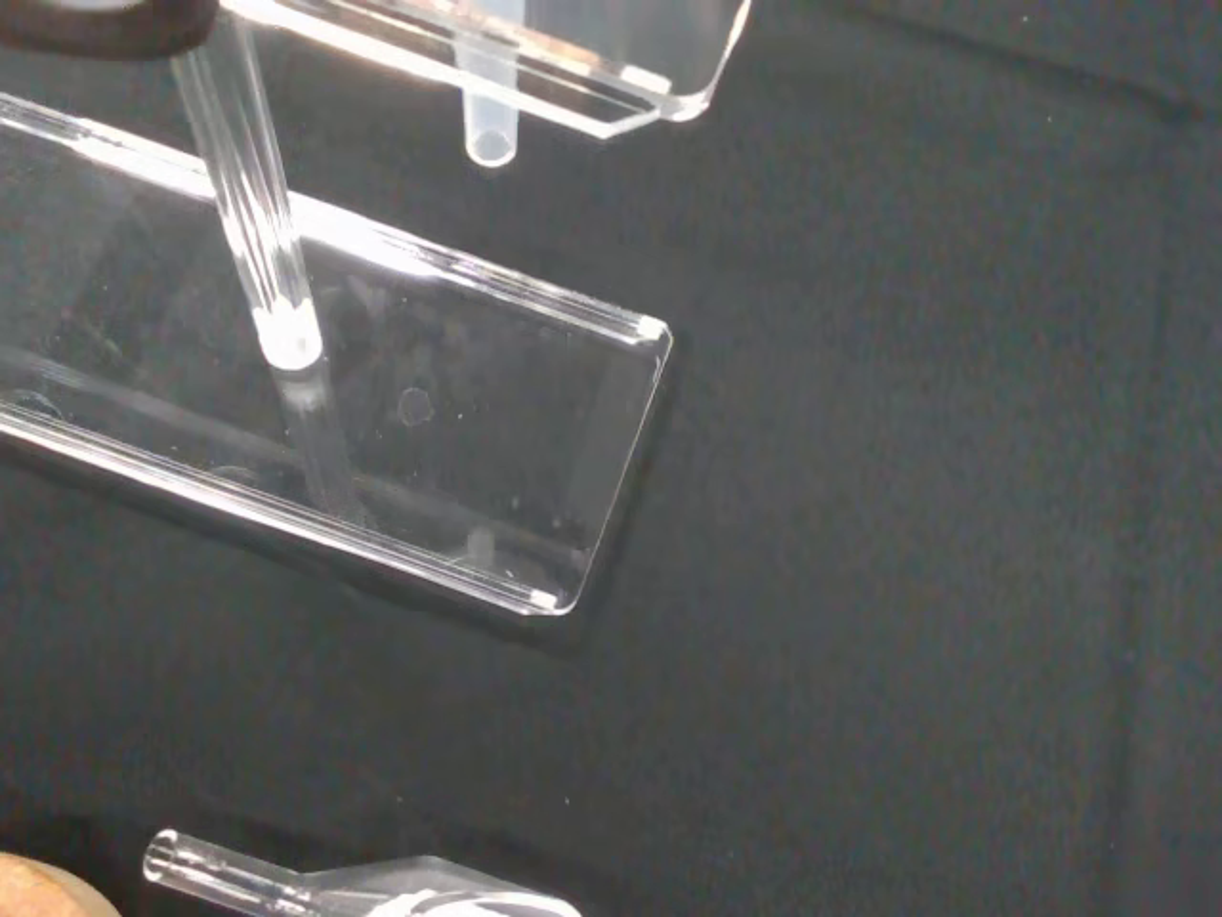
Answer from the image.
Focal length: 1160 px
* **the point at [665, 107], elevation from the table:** 7.2 inches
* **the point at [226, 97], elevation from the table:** 4.2 inches
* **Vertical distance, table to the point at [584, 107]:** 7.0 inches
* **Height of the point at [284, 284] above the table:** 1.7 inches
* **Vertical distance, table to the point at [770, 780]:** 0.0 inches
